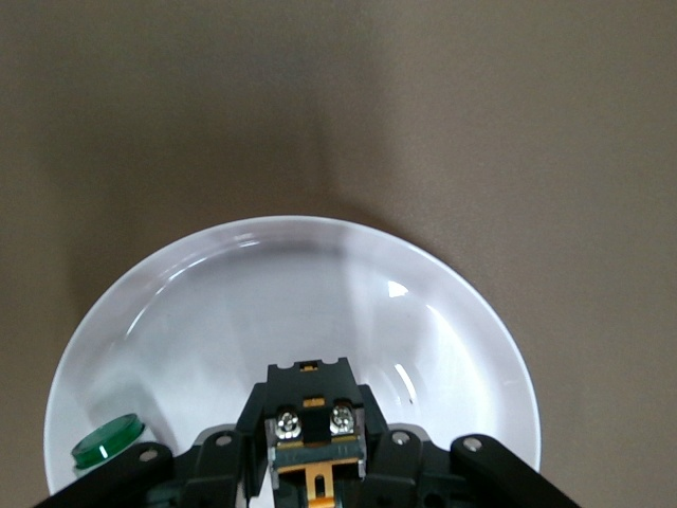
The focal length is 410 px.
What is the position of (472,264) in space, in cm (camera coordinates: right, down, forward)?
(5.2, 0.3, 16.2)

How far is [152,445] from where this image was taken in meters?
0.111

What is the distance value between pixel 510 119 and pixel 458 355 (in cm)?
9.3

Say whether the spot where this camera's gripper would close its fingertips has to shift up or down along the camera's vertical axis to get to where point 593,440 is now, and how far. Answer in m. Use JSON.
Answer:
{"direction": "down", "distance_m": 0.020}

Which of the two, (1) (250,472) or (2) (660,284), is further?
(2) (660,284)

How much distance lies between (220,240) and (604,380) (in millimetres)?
166

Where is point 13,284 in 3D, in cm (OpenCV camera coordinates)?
(-12.8, 1.1, 15.8)

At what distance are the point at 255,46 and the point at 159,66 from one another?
3.6 centimetres

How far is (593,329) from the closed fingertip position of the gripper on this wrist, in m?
0.119

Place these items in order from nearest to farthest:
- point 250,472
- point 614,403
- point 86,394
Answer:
point 250,472 < point 86,394 < point 614,403

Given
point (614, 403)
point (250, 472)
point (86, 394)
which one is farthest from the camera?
point (614, 403)

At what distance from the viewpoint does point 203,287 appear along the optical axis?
15.3 centimetres

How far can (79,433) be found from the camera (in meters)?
0.151

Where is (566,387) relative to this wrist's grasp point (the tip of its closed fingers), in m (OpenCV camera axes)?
(0.106, -0.004, 0.008)

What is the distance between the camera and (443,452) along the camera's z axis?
0.110 m

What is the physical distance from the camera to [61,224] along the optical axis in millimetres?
155

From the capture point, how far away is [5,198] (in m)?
0.153

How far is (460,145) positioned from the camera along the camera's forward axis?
155 millimetres

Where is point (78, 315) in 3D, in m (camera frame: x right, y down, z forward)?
(-0.103, 0.024, 0.160)

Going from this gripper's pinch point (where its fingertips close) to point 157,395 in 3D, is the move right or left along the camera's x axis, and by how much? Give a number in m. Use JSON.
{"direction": "left", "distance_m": 0.062}

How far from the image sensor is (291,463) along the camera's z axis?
105mm

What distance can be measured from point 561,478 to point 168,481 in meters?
0.163

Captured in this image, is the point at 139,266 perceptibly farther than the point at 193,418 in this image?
No

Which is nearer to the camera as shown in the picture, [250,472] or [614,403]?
[250,472]

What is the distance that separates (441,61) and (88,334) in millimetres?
162

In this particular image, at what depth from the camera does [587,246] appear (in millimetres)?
162

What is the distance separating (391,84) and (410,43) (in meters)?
0.016
